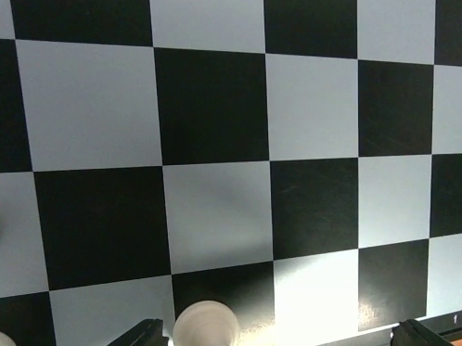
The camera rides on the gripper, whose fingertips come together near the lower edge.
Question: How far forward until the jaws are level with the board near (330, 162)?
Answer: 4.3 cm

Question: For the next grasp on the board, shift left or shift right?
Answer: Right

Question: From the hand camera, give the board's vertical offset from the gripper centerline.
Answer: 3.6 cm up

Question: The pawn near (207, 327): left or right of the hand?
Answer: Left

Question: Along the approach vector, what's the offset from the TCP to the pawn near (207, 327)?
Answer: 0.7 cm

